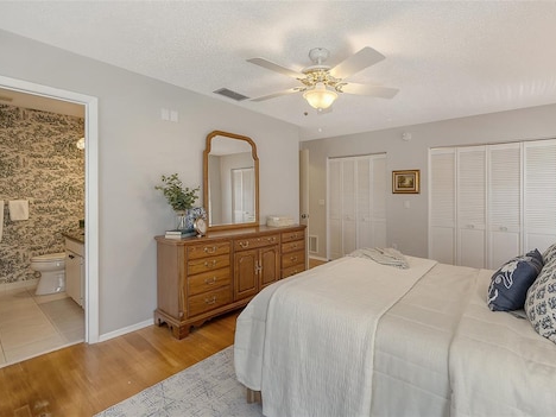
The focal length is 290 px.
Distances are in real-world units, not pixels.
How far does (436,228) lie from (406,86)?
2419mm

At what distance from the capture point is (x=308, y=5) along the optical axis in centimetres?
171

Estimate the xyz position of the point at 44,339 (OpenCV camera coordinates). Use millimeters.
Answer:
(-2024, 1158, 2869)

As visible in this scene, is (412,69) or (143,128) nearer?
(412,69)

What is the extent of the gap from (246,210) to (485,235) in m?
3.42

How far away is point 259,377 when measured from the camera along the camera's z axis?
173 cm

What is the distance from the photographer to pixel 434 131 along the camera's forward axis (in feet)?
13.5

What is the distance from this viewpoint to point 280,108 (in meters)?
3.82

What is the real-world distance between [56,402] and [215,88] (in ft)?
9.40

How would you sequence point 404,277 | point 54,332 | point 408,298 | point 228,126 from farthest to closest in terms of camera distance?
point 228,126
point 54,332
point 404,277
point 408,298

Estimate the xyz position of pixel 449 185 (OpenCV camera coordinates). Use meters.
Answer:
(2.67, -0.35, 4.08)

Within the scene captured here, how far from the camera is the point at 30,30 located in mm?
2338

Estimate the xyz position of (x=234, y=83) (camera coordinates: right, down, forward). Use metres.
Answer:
(-0.41, -1.28, 3.03)

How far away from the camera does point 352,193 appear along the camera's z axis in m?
5.29

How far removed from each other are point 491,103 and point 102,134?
4283 mm

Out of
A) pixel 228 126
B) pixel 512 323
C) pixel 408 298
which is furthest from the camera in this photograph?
pixel 228 126

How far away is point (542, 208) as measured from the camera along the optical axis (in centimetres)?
334

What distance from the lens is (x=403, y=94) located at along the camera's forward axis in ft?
10.1

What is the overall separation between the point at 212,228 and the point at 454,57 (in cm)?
294

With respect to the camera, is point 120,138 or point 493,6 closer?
point 493,6

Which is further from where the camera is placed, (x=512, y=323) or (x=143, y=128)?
(x=143, y=128)

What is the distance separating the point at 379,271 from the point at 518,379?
4.03ft

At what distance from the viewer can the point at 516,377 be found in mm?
898
